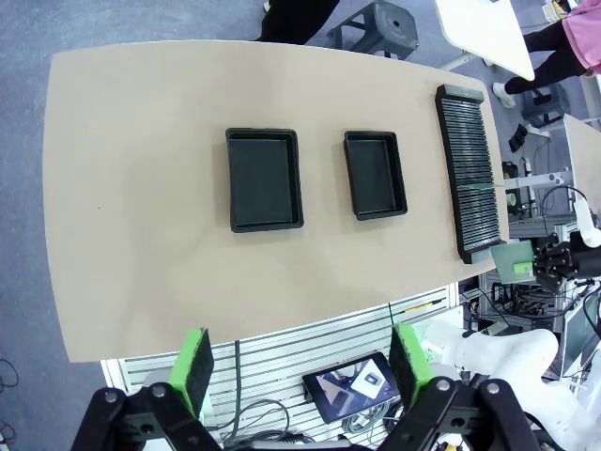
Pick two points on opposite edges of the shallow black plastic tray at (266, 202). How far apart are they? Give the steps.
Real span ≈ 13.1 cm
Opposite edges: (230, 181), (298, 177)
Apparent span = √((298 − 230)² + (181 − 177)²) = 68 px
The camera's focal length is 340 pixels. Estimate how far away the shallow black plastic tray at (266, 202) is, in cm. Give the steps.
Depth = focal length × real span ÷ apparent span = 340 × 13.1 ÷ 68 = 65.5 cm
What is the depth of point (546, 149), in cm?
262.1
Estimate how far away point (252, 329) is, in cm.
62.8
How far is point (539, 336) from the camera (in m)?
0.681
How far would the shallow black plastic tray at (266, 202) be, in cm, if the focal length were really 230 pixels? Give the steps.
Depth = focal length × real span ÷ apparent span = 230 × 13.1 ÷ 68 = 44.3 cm
